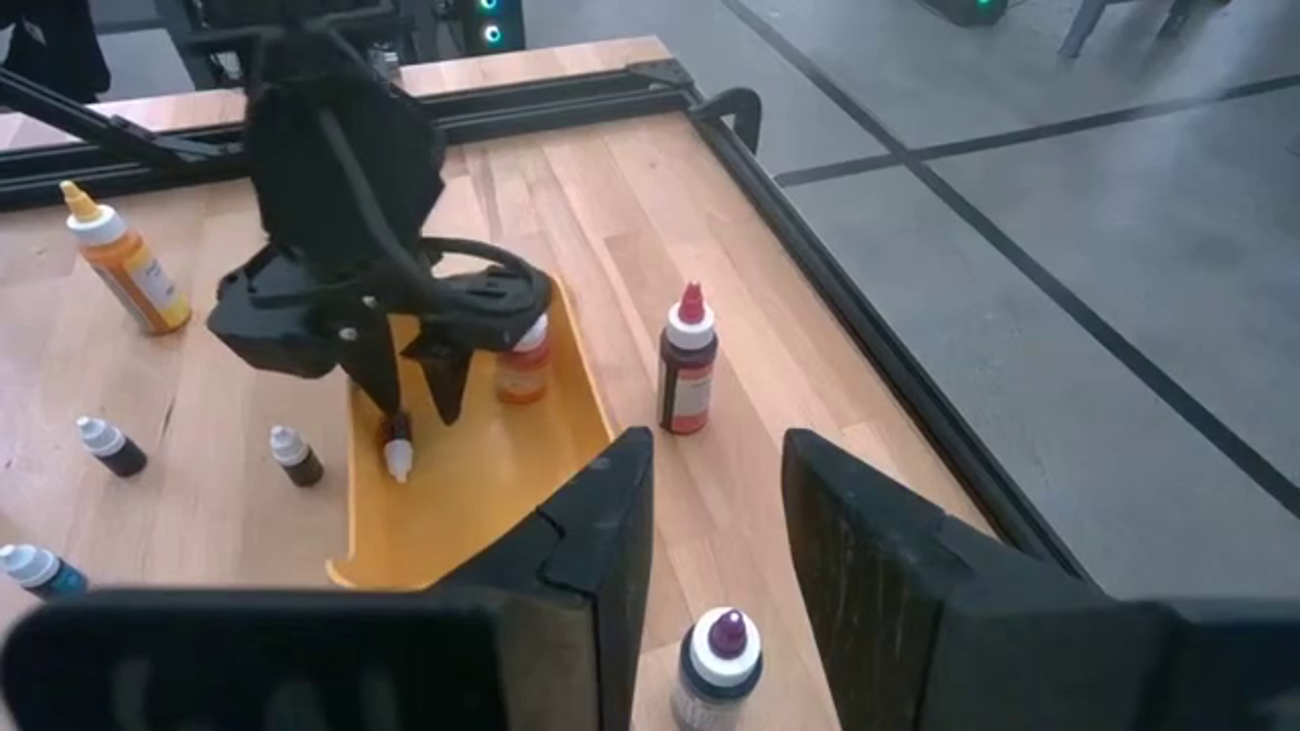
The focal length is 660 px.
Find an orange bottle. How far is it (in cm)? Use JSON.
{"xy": [114, 250], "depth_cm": 43.9}
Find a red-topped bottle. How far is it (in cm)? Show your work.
Pixel: (687, 342)
Edge pixels: (660, 357), (713, 359)
Size in the image = √((713 - 660)² + (359 - 357)²) = 53 px
True size ≈ 3.1 cm
Distance = focal length × true size / size in the image = 660 × 3.1 / 53 = 38.6 cm
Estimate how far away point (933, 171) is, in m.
2.201
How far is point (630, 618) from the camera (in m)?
0.084
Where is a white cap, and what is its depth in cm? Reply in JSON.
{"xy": [102, 435], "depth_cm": 38.9}
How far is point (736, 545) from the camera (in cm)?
39.1
